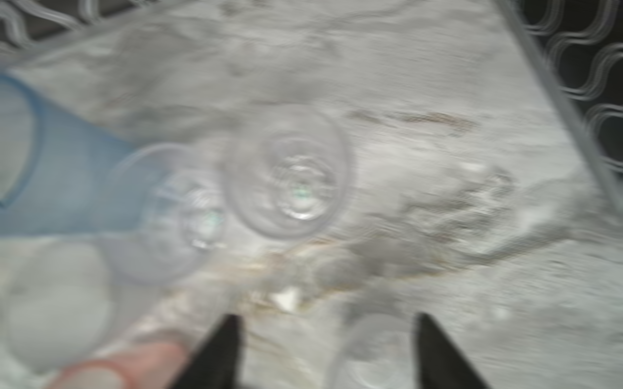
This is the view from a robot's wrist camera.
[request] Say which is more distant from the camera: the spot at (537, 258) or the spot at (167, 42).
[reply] The spot at (167, 42).
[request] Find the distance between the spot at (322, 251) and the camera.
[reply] Approx. 10.7 inches.
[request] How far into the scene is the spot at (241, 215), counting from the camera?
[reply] Approx. 11.0 inches.
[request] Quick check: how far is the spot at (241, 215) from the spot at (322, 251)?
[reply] Approx. 3.1 inches.
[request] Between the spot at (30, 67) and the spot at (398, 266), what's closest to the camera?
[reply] The spot at (398, 266).
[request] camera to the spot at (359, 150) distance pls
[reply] Approx. 11.1 inches.
